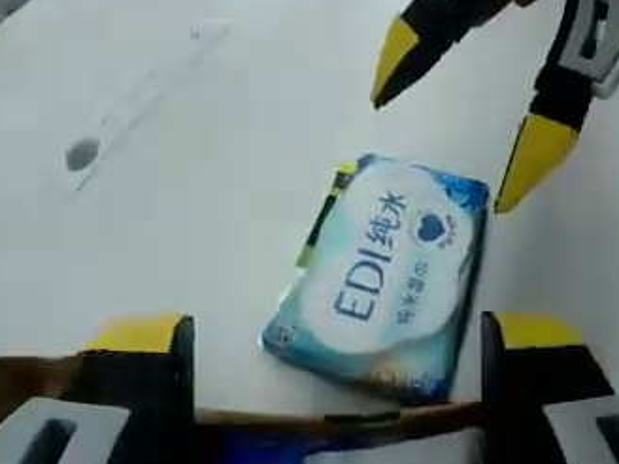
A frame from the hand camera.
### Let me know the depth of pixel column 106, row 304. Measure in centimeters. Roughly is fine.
26 centimeters

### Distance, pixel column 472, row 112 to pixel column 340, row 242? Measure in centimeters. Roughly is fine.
22 centimeters

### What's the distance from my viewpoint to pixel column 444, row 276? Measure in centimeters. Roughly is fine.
19 centimeters

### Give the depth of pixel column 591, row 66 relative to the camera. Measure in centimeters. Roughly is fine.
12 centimeters

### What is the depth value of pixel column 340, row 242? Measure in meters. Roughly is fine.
0.21 meters

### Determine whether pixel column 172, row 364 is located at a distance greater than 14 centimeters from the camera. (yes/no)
no

